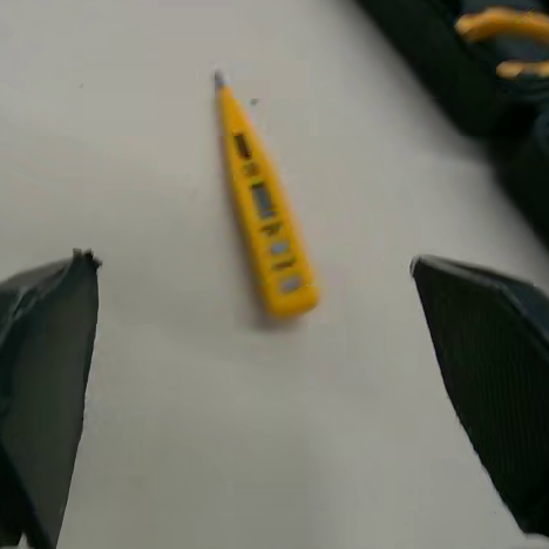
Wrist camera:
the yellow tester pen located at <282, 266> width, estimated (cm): 1.8
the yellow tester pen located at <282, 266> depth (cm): 16.5
